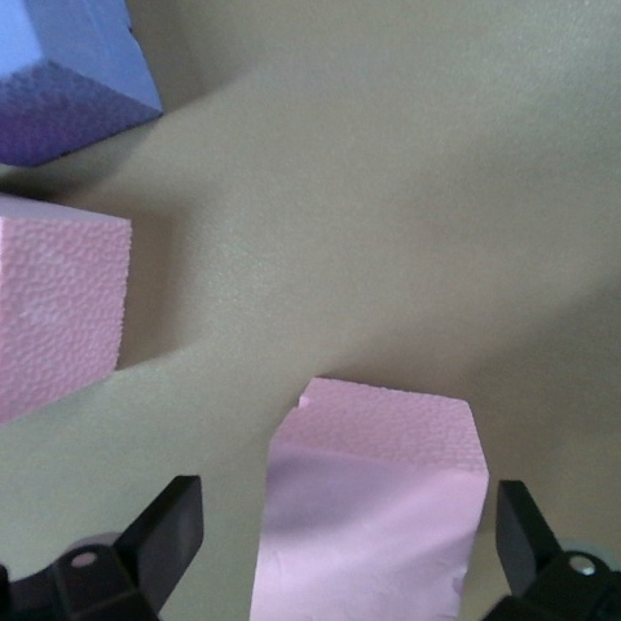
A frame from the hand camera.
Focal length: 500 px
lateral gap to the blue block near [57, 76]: 7.5 centimetres left
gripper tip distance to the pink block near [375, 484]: 4.0 centimetres
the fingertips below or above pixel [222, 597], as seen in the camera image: above
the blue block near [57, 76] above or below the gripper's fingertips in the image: above
